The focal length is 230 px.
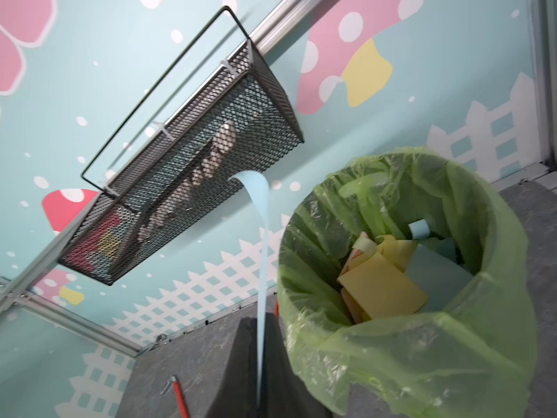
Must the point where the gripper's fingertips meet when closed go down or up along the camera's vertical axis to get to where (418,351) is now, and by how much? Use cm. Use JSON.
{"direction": "down", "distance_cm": 4.0}

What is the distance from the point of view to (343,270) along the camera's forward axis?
13.26 inches

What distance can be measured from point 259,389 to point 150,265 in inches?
24.87

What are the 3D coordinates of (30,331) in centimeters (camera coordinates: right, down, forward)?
(-71.2, 32.7, 60.9)

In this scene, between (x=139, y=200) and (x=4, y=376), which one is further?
(x=4, y=376)

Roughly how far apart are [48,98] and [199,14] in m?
0.29

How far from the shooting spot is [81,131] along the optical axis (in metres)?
0.39

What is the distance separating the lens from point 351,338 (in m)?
0.18

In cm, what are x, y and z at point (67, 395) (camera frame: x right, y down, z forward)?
(-60.8, 50.0, 62.7)

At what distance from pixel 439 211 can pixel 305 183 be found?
23.2cm

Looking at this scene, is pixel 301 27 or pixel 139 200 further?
pixel 139 200

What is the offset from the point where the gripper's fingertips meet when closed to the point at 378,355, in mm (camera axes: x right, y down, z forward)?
(78, 48, 79)

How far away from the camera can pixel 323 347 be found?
19.2cm

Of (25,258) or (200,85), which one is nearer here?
(200,85)

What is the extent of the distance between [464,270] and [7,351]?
100.0 cm

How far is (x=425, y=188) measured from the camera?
268mm

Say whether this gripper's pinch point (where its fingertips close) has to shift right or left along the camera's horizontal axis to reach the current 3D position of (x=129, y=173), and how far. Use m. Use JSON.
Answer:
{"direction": "left", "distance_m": 0.259}

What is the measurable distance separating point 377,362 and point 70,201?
61.1 cm

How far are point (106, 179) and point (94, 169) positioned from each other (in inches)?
1.05

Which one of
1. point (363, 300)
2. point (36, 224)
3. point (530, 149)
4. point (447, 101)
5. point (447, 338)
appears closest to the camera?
point (447, 338)

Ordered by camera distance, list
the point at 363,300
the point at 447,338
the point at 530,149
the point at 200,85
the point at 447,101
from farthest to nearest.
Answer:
the point at 530,149, the point at 447,101, the point at 200,85, the point at 363,300, the point at 447,338

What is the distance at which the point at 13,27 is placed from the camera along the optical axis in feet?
0.99

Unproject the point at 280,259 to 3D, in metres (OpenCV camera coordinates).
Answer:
(0.000, 0.055, 0.280)

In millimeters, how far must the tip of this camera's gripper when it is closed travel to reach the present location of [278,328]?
14

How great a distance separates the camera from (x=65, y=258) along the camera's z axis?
30.6 cm

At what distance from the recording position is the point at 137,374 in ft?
2.39

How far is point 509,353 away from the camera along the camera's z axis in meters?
0.17
